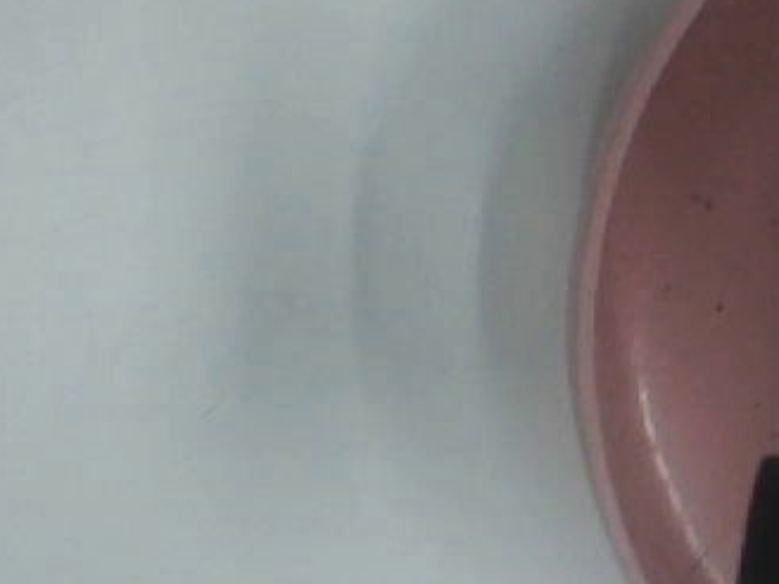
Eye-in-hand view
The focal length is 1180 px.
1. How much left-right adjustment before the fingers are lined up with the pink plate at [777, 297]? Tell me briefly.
Estimate: 0.084 m to the right.
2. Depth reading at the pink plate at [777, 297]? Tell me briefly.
Approximately 0.229 m.
